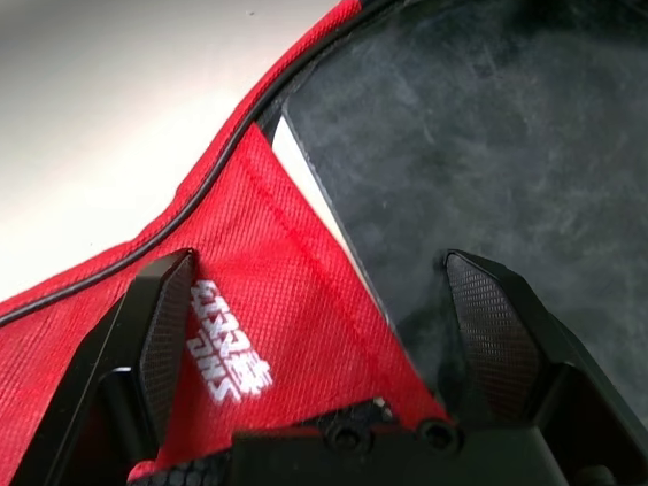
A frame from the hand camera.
lens-to-ping-pong paddle seen at (491, 170) distance (centimeters):
14.1
lens-to-spot at pixel (364, 177) distance (centimeters):
14.1
distance camera to the spot at pixel (131, 75) (centimeters):
13.8
distance from camera to the spot at pixel (172, 122) (centimeters):
13.6
